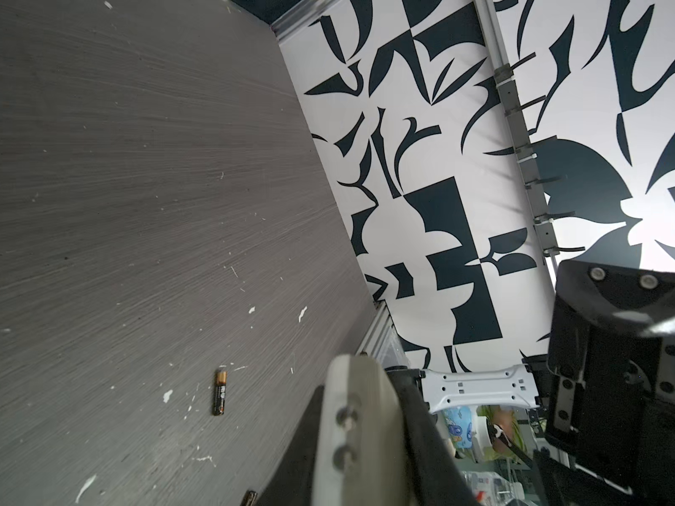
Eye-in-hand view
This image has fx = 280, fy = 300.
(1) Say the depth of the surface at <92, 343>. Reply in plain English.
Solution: The depth is 0.270 meters.
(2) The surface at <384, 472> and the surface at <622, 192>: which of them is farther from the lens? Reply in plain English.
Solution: The surface at <622, 192> sits farther back.
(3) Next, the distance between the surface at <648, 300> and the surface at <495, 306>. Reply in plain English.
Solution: Close to 0.633 meters.
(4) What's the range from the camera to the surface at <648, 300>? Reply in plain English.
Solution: About 0.135 meters from the camera.
